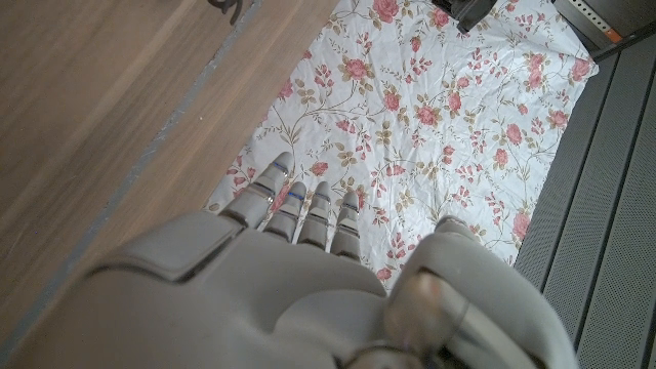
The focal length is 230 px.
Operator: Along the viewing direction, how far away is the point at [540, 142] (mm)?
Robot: 752 millimetres
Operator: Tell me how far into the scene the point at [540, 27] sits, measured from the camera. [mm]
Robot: 791 millimetres
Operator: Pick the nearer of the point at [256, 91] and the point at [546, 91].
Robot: the point at [256, 91]
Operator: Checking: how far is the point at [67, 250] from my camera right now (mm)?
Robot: 230 millimetres
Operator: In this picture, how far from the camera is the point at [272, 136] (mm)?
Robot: 564 millimetres
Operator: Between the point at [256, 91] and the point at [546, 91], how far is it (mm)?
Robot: 953 millimetres
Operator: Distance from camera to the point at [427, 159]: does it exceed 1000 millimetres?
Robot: no
